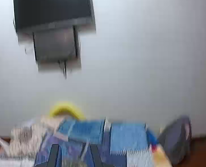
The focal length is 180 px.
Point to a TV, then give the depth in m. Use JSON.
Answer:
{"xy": [53, 4], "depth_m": 1.455}

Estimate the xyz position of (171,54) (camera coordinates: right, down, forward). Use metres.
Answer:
(0.670, -0.288, 1.599)

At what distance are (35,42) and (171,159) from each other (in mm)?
1619

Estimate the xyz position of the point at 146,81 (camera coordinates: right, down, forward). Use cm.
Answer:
(41.9, -2.9, 163.6)

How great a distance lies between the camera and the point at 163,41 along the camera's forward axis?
158.1 centimetres

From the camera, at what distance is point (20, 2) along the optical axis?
4.714 feet

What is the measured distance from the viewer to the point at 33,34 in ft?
4.964

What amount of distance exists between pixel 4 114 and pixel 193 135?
6.936 feet

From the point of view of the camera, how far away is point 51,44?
59.35 inches

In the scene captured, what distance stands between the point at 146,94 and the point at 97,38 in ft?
2.271

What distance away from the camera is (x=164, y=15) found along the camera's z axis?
1.542m

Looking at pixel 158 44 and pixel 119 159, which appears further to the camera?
pixel 158 44

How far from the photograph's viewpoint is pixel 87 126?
3.398 feet

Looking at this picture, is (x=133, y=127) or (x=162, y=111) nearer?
(x=133, y=127)

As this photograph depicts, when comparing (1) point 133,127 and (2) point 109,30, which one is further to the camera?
(2) point 109,30

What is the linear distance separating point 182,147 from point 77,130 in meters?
0.991

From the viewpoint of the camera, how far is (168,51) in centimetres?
159.5

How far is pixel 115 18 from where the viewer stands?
5.086ft
